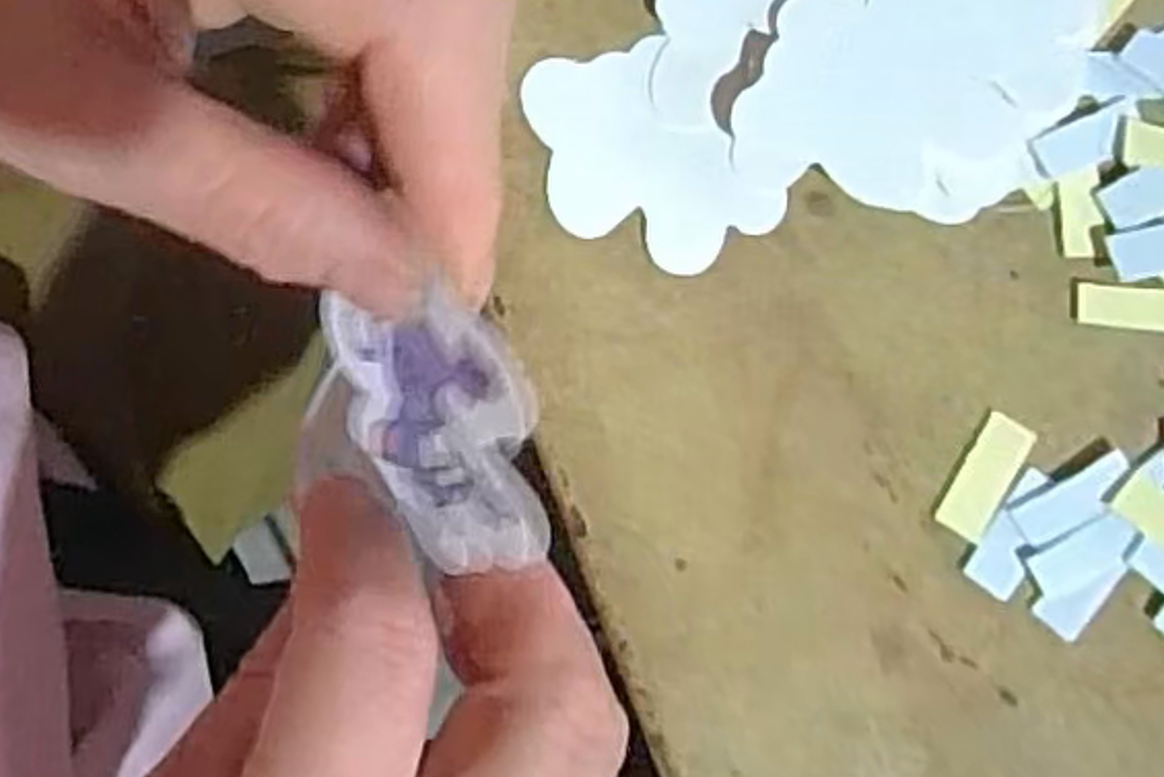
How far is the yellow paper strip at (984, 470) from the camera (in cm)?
26.1
